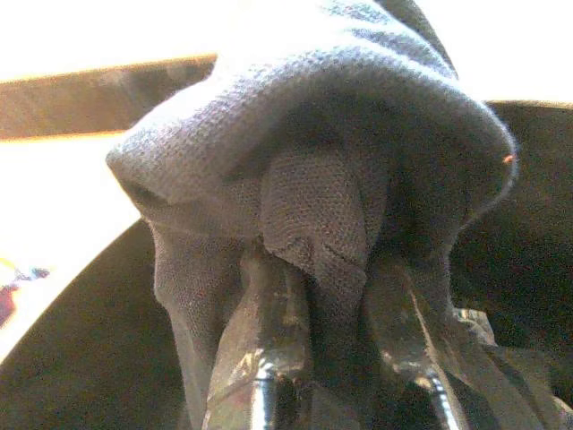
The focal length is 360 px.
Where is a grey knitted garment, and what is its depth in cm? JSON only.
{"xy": [331, 141], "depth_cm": 6.7}
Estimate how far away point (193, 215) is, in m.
0.079
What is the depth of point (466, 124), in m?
0.060
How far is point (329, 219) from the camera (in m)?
0.065
